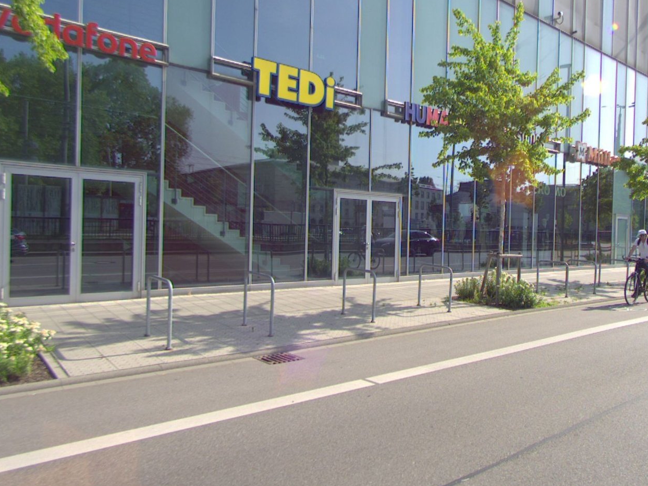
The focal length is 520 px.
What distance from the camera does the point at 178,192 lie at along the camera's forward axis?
37.8 ft

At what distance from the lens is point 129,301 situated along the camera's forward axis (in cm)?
1003

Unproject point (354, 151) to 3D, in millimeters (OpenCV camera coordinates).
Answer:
(1087, -3056, 17894)

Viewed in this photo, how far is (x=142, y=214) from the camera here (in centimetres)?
1055

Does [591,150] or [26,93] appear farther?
[591,150]

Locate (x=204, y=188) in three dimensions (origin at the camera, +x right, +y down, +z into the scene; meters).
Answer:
(-3.18, -1.41, 14.20)

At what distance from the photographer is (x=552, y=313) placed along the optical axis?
10031 millimetres

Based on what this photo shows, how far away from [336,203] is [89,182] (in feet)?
18.6

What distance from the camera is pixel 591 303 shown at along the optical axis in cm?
1150

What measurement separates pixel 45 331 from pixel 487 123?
8565 millimetres

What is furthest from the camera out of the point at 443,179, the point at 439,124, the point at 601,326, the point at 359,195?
the point at 443,179

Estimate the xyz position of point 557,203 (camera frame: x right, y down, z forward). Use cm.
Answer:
(904, -147, 1932)

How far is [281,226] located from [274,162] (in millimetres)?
42010

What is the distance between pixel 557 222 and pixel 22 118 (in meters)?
17.4

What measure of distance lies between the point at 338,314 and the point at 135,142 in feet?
17.1

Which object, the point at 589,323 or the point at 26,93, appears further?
the point at 26,93

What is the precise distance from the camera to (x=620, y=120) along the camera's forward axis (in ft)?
73.3

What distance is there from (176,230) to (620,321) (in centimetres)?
1050

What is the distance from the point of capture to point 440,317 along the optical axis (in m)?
9.21

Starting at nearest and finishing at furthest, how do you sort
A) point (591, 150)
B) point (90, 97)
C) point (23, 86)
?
1. point (23, 86)
2. point (90, 97)
3. point (591, 150)

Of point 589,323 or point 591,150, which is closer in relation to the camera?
point 589,323

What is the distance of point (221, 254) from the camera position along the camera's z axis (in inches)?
552

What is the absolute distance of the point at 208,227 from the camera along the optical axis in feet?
39.2
